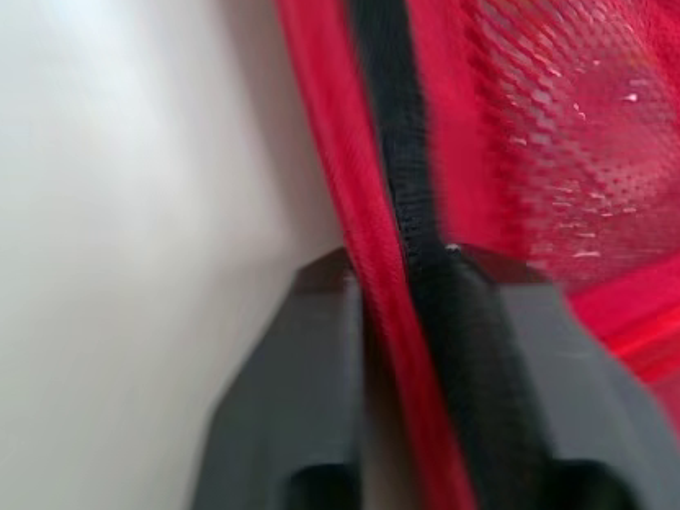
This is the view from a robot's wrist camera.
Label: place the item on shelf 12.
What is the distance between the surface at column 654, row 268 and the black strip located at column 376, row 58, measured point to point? 7.5 centimetres
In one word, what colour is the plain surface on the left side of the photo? White
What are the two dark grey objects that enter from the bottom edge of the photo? The gripper's fingers
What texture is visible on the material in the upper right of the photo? It has a mesh texture with many small holes.
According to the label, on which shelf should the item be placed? Shelf 12
